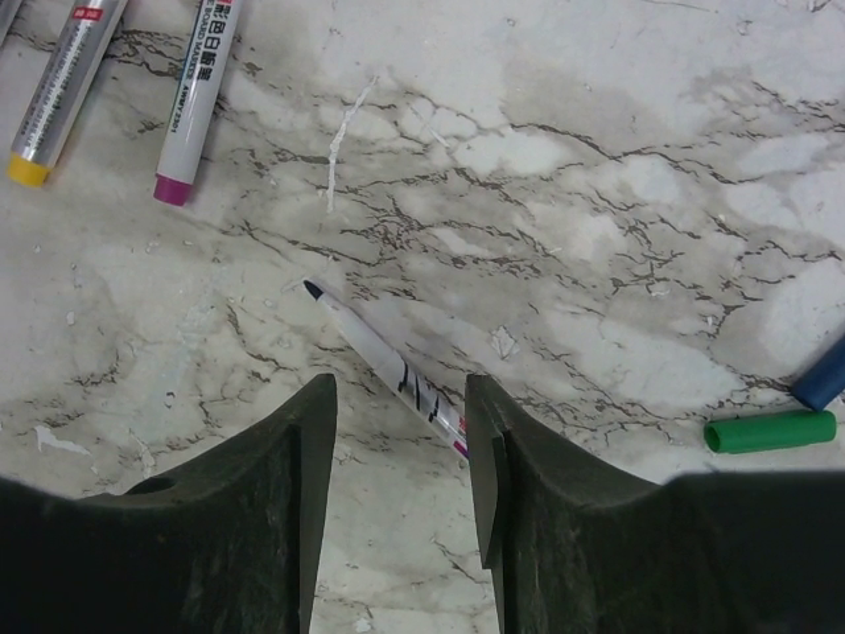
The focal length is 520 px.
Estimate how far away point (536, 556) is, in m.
0.06
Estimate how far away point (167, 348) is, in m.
0.17
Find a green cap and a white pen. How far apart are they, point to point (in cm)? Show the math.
Green cap: pixel (784, 429), depth: about 18.0 cm
White pen: pixel (391, 369), depth: about 16.9 cm
Gap in the image plane: about 13.9 cm
Depth gap = 18.0 - 16.9 = 1.1 cm
Distance = sqrt(gap in the image plane^2 + depth gap^2) = sqrt(13.9^2 + 1.1^2) = 13.9 cm
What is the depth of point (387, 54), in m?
0.16
